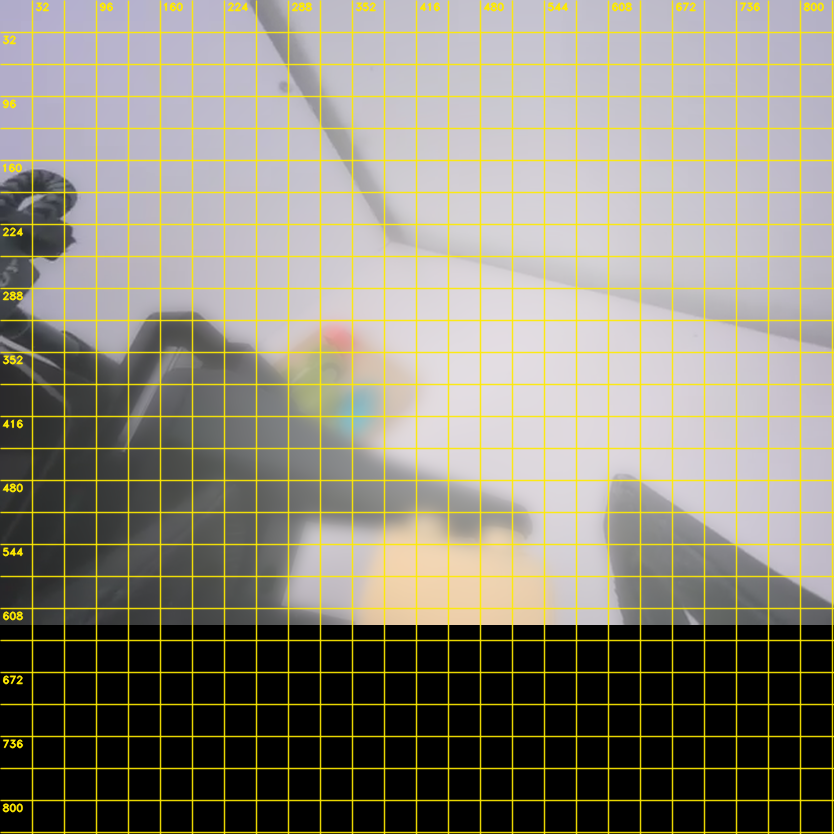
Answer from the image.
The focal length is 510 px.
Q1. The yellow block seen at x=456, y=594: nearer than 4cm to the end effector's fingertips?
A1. Yep

